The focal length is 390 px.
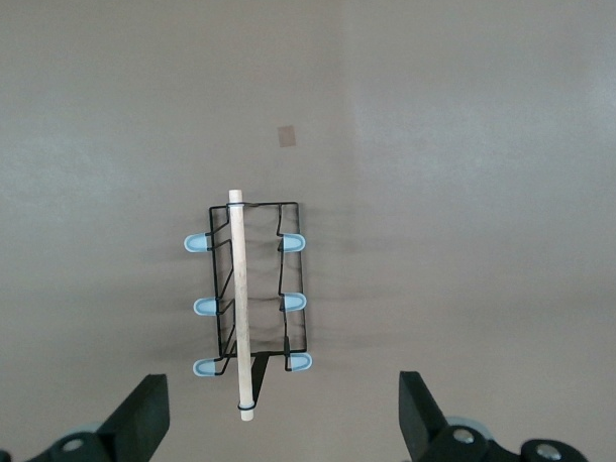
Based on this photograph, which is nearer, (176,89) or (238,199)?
(238,199)

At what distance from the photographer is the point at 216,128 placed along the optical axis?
0.579 meters

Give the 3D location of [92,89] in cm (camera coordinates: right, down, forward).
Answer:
(-31.7, -20.9, 57.3)

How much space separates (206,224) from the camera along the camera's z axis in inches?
23.11

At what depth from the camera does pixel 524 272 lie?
596 mm

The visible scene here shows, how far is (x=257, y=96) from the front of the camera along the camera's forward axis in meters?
0.577

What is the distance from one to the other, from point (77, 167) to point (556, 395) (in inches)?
32.11

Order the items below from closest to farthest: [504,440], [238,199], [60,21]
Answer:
1. [238,199]
2. [60,21]
3. [504,440]

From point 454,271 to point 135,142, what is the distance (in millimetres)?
517

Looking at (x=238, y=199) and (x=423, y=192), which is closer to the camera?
(x=238, y=199)

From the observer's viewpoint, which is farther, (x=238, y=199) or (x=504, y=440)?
(x=504, y=440)

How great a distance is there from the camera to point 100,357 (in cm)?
59.6

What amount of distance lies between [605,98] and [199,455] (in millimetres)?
828

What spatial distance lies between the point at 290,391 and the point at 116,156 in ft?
1.450

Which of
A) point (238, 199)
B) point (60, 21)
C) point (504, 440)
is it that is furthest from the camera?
point (504, 440)

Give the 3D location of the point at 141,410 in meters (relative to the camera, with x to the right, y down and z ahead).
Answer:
(-0.054, 0.059, 0.127)

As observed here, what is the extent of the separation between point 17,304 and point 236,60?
494 millimetres

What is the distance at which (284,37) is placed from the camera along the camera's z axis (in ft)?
1.877

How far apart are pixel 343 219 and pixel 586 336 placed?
0.422 m

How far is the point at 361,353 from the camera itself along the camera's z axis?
0.601 meters

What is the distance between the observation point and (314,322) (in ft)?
1.959

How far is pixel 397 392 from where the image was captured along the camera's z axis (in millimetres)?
604

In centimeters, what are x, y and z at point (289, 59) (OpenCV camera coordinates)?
(-2.7, -25.3, 57.4)
